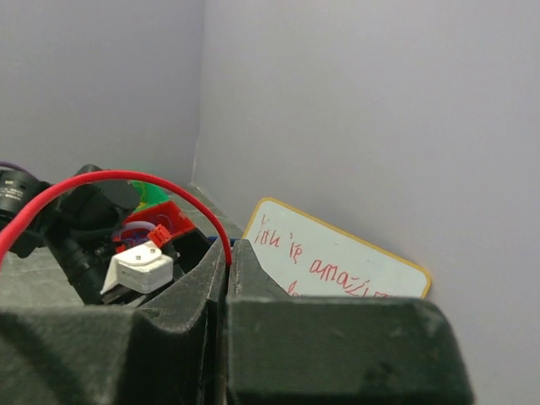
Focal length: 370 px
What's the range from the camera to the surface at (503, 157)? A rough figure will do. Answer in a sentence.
It's about 52 cm away.
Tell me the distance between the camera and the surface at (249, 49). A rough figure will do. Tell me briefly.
Somewhere near 82 cm.
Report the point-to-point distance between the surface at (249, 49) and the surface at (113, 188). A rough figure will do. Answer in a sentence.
It comes to 55 cm.
